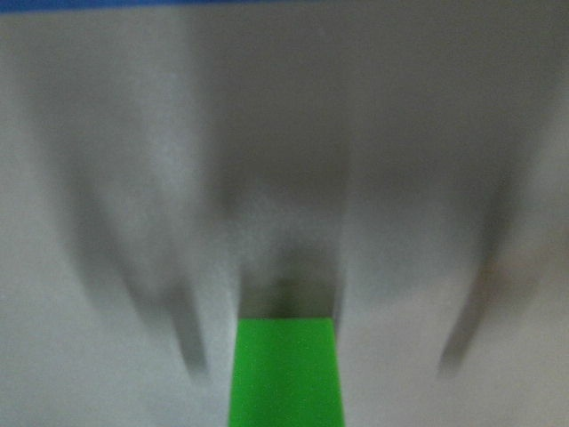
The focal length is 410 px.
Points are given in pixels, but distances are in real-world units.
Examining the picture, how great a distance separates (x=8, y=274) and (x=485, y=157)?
136mm

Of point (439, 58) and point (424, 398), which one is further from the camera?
point (424, 398)

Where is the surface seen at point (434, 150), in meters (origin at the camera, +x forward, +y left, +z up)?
(0.099, -0.036, 0.015)

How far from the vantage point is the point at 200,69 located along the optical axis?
87 millimetres

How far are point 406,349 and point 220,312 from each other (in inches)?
2.67

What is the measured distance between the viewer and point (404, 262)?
0.399ft

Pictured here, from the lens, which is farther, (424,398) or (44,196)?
(424,398)

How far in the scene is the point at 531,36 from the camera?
8.4 centimetres

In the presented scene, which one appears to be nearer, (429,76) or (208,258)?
(429,76)

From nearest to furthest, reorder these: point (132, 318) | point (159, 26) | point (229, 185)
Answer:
point (159, 26)
point (229, 185)
point (132, 318)

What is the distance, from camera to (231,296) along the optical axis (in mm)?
128

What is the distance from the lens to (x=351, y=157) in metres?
0.100

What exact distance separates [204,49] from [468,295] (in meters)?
0.107

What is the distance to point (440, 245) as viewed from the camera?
118 millimetres

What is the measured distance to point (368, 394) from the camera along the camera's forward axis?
0.540 feet

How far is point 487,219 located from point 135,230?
0.315ft

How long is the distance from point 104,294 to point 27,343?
0.041m

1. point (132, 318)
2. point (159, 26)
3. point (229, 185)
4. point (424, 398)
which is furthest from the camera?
point (424, 398)

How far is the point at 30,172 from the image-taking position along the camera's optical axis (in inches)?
3.95

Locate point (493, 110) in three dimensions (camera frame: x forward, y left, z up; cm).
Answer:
(9.4, -4.7, 2.3)

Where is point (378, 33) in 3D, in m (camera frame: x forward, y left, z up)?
(0.083, -0.019, 0.036)

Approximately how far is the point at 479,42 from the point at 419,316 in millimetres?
87

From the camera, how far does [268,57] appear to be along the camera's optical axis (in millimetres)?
85
